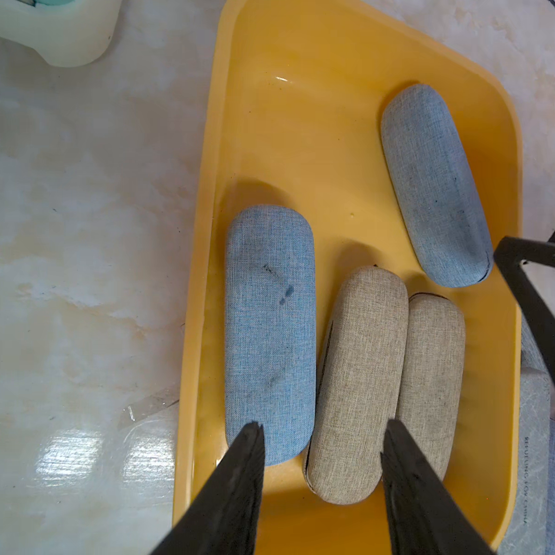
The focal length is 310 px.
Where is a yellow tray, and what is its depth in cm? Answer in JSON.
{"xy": [313, 64], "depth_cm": 23.4}
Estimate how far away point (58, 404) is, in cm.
17.8
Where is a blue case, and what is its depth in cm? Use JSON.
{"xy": [270, 251], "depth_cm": 19.5}
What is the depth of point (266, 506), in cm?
22.2
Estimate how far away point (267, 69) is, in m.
0.23
